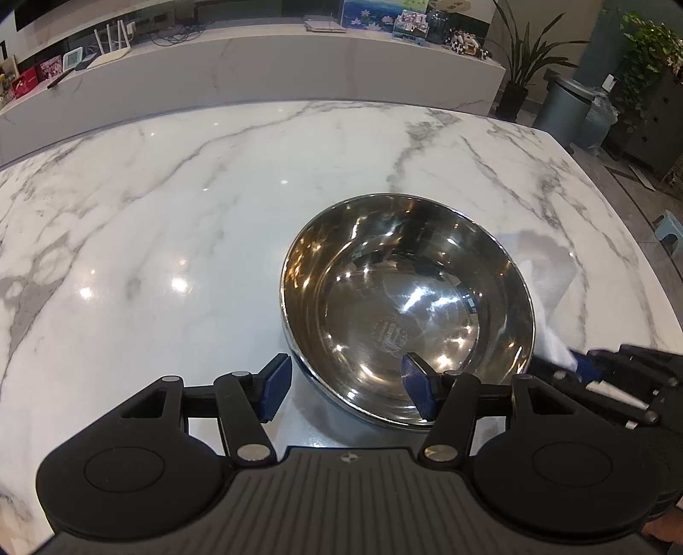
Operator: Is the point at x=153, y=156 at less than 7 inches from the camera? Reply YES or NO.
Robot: NO
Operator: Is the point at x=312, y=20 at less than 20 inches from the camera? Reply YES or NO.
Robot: NO
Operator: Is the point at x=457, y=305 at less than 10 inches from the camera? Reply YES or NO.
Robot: YES
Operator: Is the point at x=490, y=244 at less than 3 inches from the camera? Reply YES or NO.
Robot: NO
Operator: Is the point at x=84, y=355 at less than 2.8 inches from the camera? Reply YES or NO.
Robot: NO
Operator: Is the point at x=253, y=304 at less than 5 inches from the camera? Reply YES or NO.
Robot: NO
